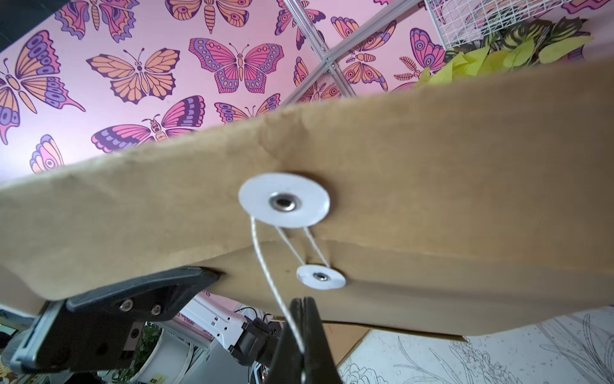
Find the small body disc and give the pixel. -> (320, 276)
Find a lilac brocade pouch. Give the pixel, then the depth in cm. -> The camera can't see the lilac brocade pouch from here.
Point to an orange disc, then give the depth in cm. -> I don't see an orange disc.
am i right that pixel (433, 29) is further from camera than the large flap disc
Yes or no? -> yes
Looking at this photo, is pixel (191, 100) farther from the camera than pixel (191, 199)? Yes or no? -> yes
